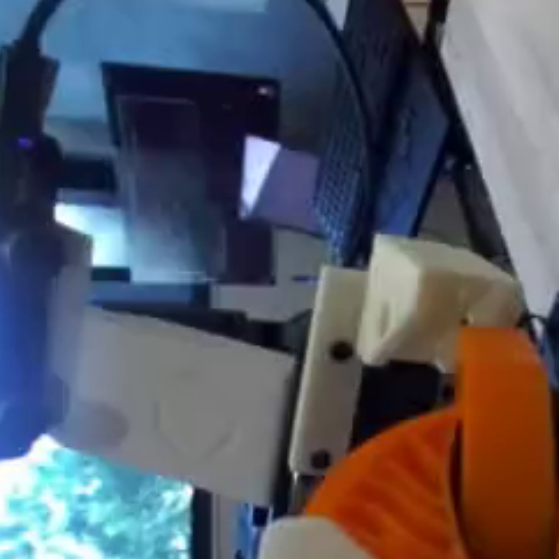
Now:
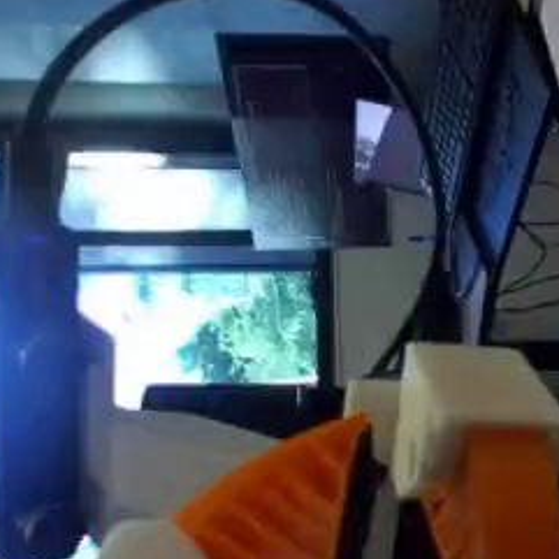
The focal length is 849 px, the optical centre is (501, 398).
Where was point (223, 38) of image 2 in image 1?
[109, 67]
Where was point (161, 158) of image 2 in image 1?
hidden
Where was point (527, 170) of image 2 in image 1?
[422, 201]
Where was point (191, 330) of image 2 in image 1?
hidden
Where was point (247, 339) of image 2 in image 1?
hidden
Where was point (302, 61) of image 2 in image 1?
[191, 96]
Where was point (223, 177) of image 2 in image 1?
[95, 214]
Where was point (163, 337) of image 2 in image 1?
hidden
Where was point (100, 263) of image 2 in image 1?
out of view
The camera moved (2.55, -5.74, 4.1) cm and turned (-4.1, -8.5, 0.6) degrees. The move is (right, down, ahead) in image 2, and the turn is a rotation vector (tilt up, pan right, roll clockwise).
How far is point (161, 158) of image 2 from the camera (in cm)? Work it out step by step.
In image 1: hidden, so can't triangulate
Depth by eye ≈ 320.4 cm
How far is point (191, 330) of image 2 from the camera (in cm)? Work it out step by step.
In image 1: hidden, so can't triangulate
Depth by eye ≈ 342.7 cm
